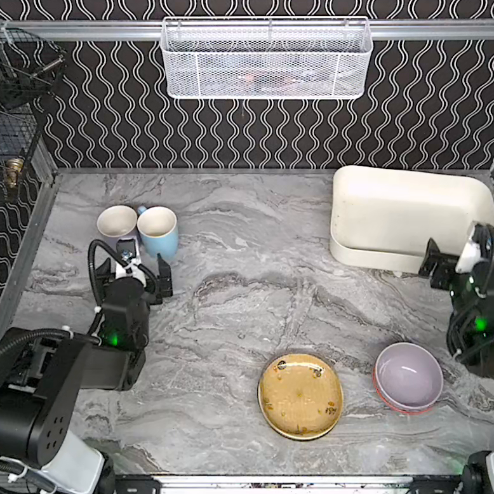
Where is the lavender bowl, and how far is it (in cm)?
(408, 376), 85.7 cm
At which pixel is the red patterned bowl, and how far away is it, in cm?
(387, 401), 80.3 cm
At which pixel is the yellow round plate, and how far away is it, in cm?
(301, 396), 84.7 cm
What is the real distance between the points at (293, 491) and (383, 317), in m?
0.37
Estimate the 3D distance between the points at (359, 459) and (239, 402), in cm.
22.6
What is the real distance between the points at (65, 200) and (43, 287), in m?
0.25
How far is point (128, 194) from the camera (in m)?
1.18
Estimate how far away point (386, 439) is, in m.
0.82
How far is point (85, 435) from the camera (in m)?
0.83
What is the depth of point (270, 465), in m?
0.80
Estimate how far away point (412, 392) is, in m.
0.81
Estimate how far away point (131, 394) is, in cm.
87.1
